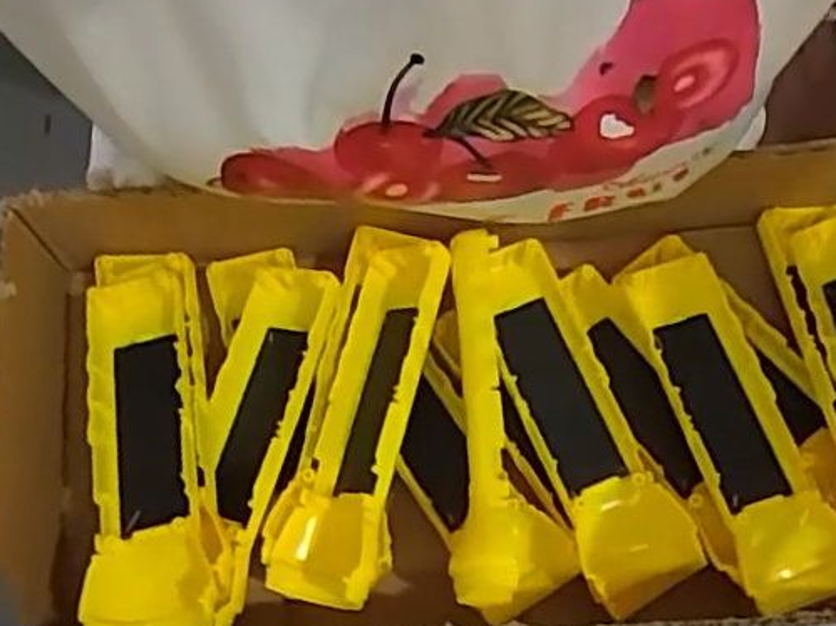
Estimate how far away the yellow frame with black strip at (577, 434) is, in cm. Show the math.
Opposite edges: (515, 245), (683, 581)
Physical size ≈ 16.8 cm
Apparent size = √((683 − 515)² + (581 − 245)²) = 376 px
Focal length ≈ 970 px
Depth = focal length × physical size / apparent size = 970 × 16.8 / 376 = 43.3 cm
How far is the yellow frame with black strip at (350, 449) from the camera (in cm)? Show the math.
Opposite edges: (418, 237), (313, 603)
Physical size ≈ 16.4 cm
Apparent size = √((418 − 313)² + (603 − 237)²) = 381 px
Depth = focal length × physical size / apparent size = 970 × 16.4 / 381 = 41.8 cm
